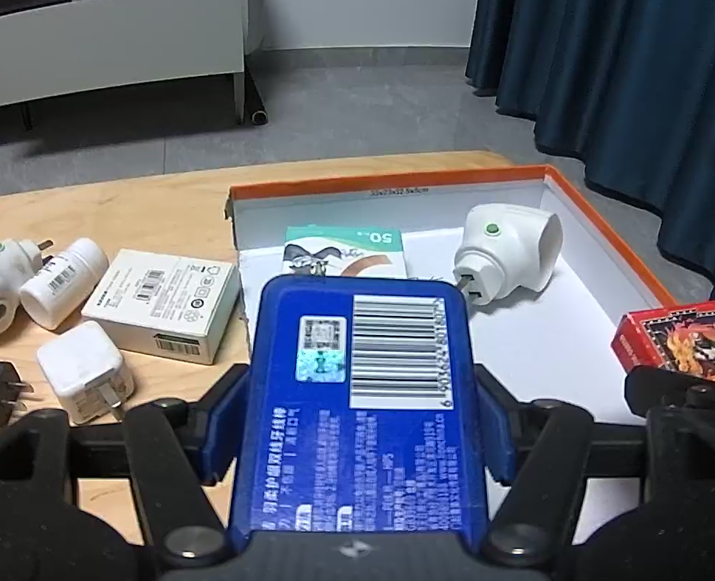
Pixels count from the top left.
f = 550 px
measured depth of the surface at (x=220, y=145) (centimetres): 123.7
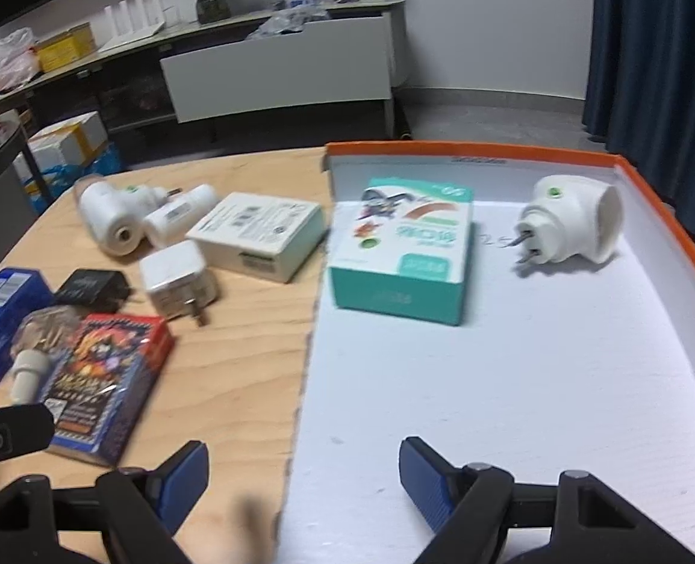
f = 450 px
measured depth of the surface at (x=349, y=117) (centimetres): 142.5
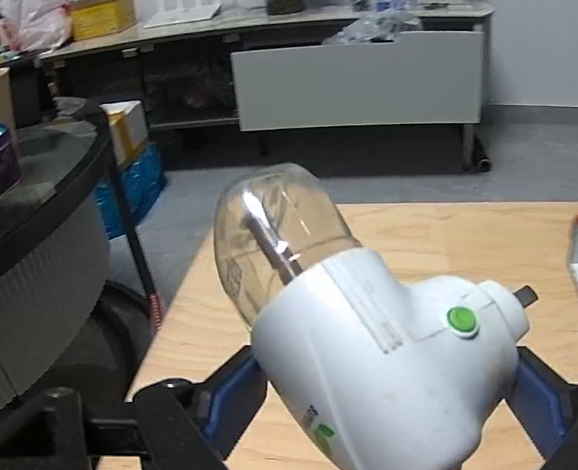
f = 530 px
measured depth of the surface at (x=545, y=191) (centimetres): 126.6
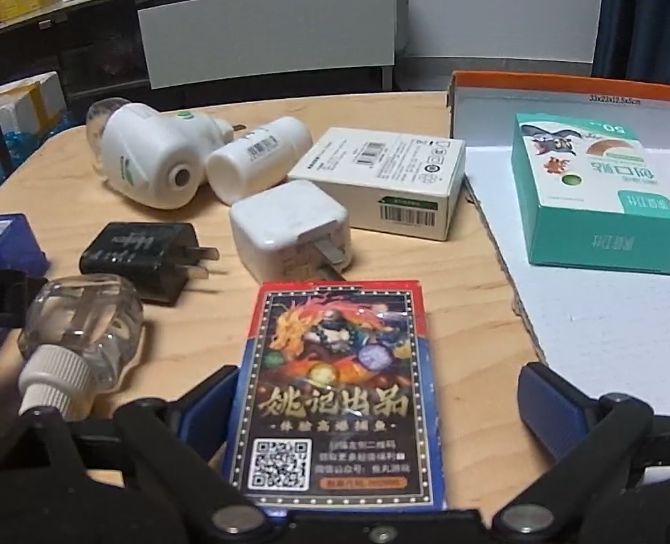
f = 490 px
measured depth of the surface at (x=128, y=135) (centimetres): 23.4
